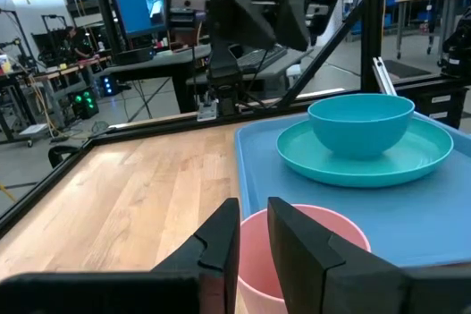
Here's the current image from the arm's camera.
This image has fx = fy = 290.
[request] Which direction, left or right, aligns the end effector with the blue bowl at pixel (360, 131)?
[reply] From what I can see, right.
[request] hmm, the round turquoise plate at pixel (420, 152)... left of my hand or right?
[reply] Pretty sure it's right.
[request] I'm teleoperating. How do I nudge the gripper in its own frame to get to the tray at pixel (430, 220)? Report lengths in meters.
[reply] In the end effector's own frame, reaching the tray at pixel (430, 220) takes a move of 0.217 m to the right, 0.118 m down and 0.177 m forward.
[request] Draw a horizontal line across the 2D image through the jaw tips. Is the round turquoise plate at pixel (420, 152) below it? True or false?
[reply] False.
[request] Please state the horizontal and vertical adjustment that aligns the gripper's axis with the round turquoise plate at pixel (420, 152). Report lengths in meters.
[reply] Move 0.285 m to the right and 0.086 m down.
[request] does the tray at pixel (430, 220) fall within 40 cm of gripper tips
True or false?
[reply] true
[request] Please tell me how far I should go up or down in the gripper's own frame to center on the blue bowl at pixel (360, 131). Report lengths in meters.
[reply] In the gripper frame, the vertical correction needed to align with the blue bowl at pixel (360, 131) is 0.044 m down.
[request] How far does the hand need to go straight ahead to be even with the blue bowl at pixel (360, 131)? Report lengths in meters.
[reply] Around 0.277 m to go.
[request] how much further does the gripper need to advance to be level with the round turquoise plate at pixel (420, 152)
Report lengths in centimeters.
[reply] About 31.1 cm along the axis.
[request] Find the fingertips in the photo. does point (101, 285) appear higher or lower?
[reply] In the photo, point (101, 285) appears lower than the fingertips.
